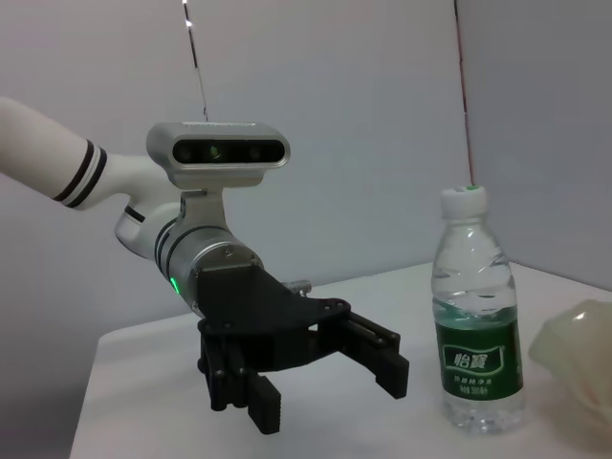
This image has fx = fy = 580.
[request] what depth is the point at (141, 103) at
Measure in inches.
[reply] 30.7
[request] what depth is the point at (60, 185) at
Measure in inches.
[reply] 20.5
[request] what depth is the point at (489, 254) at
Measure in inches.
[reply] 16.1
